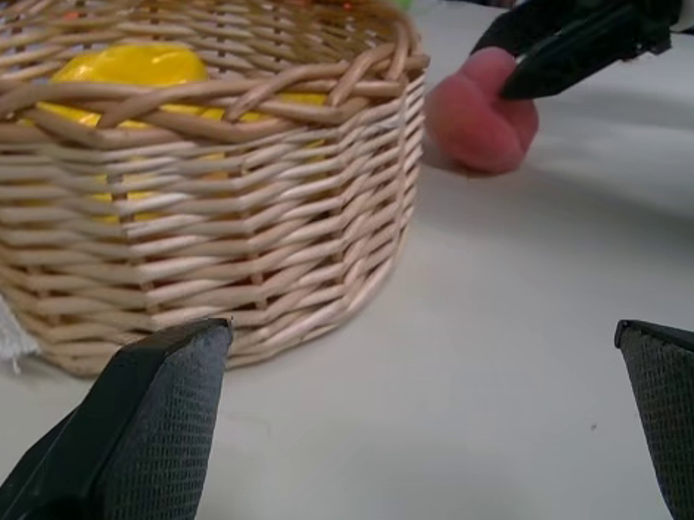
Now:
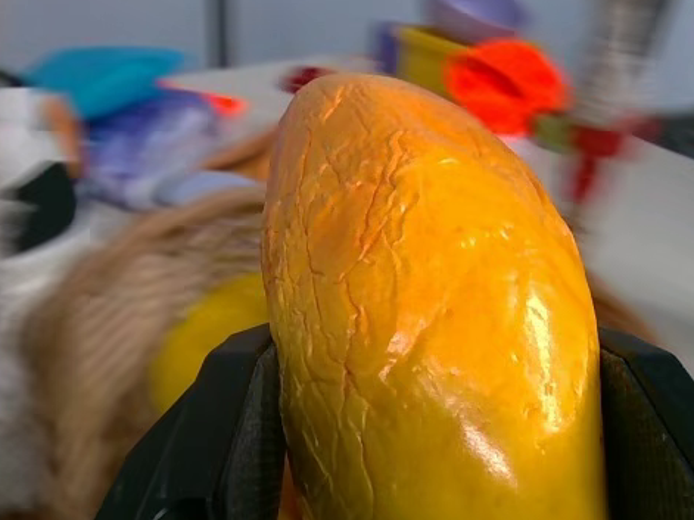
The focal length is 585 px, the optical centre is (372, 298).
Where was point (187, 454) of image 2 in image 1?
on the gripper
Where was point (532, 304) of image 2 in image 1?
out of view
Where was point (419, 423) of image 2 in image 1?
out of view
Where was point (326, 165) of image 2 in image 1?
out of view
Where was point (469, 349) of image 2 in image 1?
out of view
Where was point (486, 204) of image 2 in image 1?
out of view
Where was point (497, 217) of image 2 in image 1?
out of view
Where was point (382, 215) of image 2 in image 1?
out of view
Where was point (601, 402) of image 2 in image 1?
out of view
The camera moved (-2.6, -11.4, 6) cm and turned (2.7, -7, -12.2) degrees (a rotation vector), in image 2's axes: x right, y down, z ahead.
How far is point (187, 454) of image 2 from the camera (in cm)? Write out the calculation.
In image 1: it moves with the camera, so can't triangulate
Depth ≈ 6.4 cm
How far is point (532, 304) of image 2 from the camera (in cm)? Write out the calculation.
In image 1: out of view, so can't triangulate
Depth ≈ 7.2 cm
